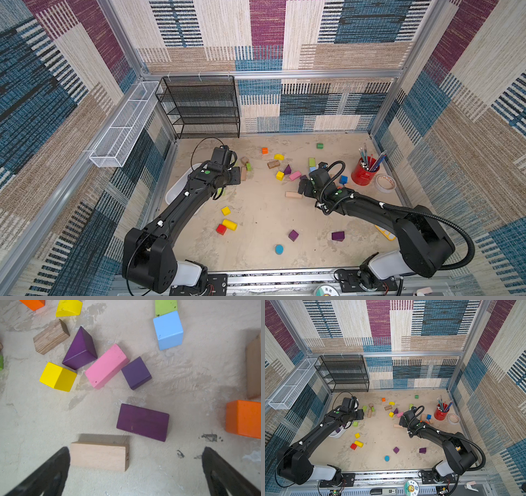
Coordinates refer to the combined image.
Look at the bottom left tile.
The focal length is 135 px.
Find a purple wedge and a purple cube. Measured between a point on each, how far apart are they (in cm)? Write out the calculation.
Purple wedge: at (80, 349), depth ~ 19.0 cm
Purple cube: at (136, 372), depth ~ 17.6 cm
Difference in the image plane ~ 8.4 cm
Depth difference = 19.0 - 17.6 = 1.4 cm
Total distance = sqrt(difference in the image plane**2 + depth difference**2) = sqrt(8.4**2 + 1.4**2) = 8.5 cm
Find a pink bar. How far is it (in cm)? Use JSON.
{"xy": [106, 366], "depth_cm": 19.0}
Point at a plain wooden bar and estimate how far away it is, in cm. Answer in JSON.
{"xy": [99, 456], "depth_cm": 16.4}
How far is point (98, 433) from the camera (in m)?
0.186
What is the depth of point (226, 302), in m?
0.182
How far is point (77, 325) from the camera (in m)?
0.243
